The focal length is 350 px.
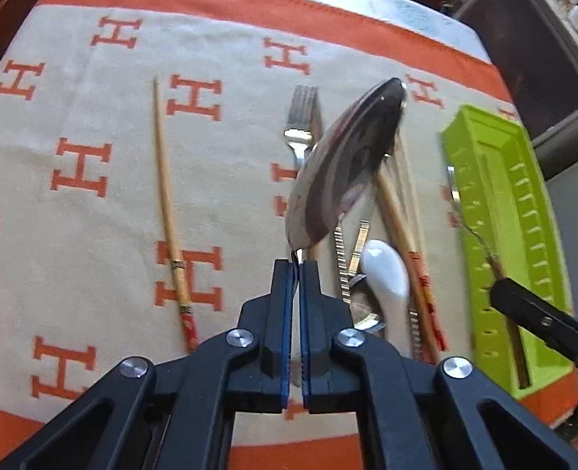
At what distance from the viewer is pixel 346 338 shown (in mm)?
81

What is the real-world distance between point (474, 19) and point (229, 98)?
992 millimetres

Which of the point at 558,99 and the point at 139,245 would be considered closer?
the point at 139,245

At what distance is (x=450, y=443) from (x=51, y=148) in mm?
284

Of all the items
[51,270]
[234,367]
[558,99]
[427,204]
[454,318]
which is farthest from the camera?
[558,99]

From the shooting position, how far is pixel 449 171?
0.329m

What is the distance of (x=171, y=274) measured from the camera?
0.725 feet

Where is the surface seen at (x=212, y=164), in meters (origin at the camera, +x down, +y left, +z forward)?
(-0.052, 0.058, 0.252)

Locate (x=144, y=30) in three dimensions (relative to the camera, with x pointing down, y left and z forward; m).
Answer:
(-0.189, 0.141, 0.266)

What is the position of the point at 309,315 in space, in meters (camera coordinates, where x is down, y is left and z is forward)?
(0.021, -0.005, 0.090)

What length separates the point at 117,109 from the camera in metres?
0.239

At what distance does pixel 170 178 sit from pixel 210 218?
4.2cm

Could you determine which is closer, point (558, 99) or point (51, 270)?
point (51, 270)

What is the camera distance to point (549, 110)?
0.628 metres

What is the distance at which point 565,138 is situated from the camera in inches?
23.52

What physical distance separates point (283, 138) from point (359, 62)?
0.147m

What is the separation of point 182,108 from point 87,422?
0.252 meters

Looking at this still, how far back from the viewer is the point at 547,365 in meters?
0.278

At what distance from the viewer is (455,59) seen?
1.348ft

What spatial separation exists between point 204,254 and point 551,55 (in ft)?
2.980

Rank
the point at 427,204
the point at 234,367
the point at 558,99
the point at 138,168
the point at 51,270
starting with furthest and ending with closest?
the point at 558,99 > the point at 427,204 > the point at 138,168 > the point at 51,270 > the point at 234,367

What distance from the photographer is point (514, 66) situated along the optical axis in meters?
0.708

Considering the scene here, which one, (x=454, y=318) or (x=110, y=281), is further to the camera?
(x=454, y=318)
